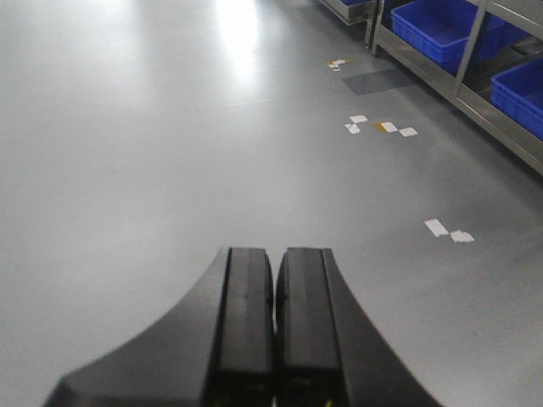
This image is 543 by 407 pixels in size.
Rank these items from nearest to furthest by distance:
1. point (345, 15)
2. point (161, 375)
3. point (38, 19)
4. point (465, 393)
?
point (161, 375) → point (465, 393) → point (345, 15) → point (38, 19)

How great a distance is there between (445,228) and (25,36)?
7.857 ft

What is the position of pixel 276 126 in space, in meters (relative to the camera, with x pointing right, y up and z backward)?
(0.061, 0.245, -1.763)

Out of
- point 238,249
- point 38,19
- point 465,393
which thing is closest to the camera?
point 238,249

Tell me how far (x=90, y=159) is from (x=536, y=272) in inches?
61.26

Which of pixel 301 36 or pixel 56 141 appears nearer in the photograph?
pixel 56 141

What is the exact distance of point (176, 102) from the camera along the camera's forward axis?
1906mm

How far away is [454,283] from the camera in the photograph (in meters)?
1.217

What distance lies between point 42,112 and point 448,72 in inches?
68.67

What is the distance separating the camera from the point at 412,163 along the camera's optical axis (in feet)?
5.230

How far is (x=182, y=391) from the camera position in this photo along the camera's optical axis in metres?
0.068

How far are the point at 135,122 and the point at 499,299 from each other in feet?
4.830

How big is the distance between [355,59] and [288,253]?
87.48 inches

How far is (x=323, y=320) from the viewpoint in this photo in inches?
3.73

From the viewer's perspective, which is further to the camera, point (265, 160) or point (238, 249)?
point (265, 160)

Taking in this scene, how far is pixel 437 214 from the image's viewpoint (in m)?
1.405

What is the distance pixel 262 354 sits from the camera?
0.288 feet

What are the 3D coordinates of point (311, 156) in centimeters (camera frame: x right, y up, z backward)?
(19.4, 11.0, -162.2)

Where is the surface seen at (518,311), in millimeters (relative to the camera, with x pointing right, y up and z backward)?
(704, -348, -1154)

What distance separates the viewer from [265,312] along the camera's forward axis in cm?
10.0

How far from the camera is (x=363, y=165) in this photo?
1.584 meters

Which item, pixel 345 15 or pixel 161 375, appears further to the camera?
pixel 345 15

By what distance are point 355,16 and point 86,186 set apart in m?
1.534
